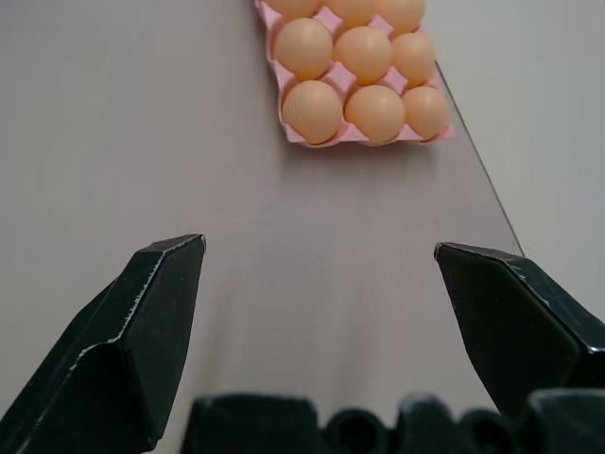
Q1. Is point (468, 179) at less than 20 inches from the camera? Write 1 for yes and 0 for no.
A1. 1

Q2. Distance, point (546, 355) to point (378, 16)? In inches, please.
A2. The straight-line distance between point (546, 355) and point (378, 16) is 11.4 inches.

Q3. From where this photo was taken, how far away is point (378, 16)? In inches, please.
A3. Point (378, 16) has a depth from the camera of 11.2 inches.

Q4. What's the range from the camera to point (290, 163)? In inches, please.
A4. Point (290, 163) sits 10.0 inches from the camera.

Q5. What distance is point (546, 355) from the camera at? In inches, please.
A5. The camera's distance to point (546, 355) comes out to 2.5 inches.

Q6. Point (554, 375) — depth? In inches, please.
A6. In camera coordinates, point (554, 375) has a depth of 2.4 inches.

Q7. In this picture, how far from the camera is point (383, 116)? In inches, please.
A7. Along the camera's viewing axis, point (383, 116) is 9.7 inches out.

